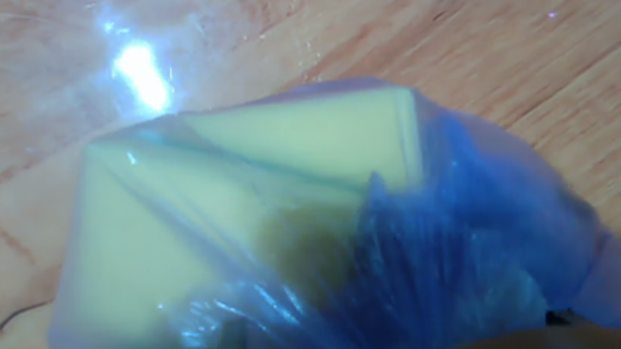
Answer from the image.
the surface at x=18, y=100 distance to camera:
0.295 m
the surface at x=59, y=38 distance to camera:
0.297 m
the surface at x=416, y=18 distance to camera:
0.321 m
the surface at x=37, y=43 distance to camera:
0.296 m
the surface at x=31, y=164 distance to camera:
0.296 m
the surface at x=561, y=34 distance to camera:
0.331 m
camera depth of the surface at x=22, y=234:
0.296 m
